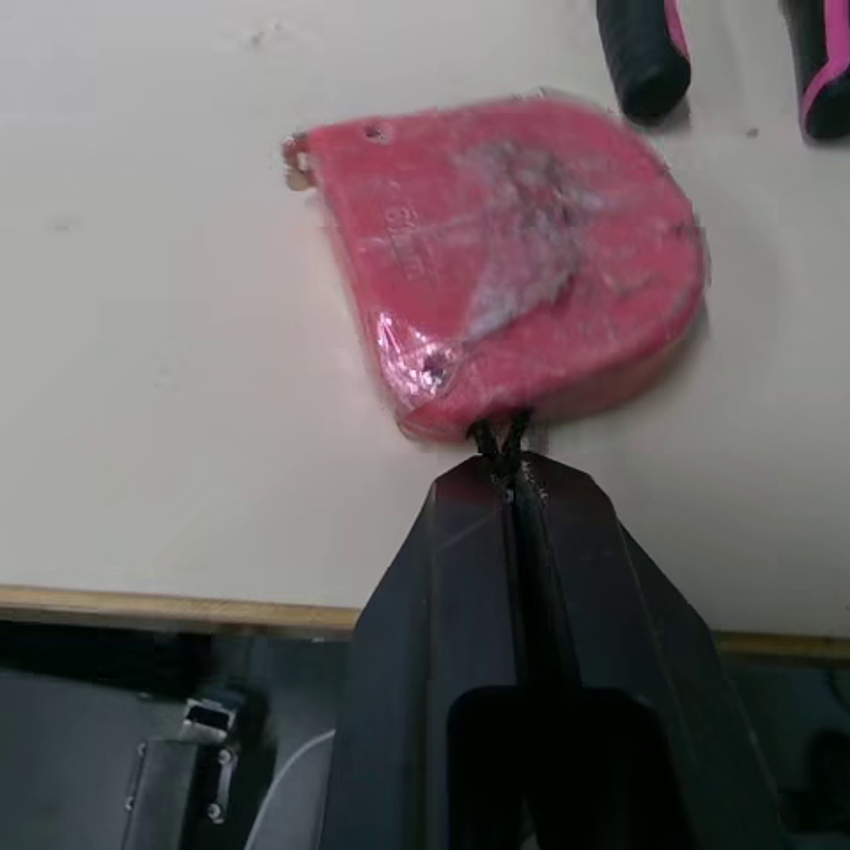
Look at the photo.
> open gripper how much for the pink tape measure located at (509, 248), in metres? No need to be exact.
0.06
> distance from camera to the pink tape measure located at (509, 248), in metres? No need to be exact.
0.10
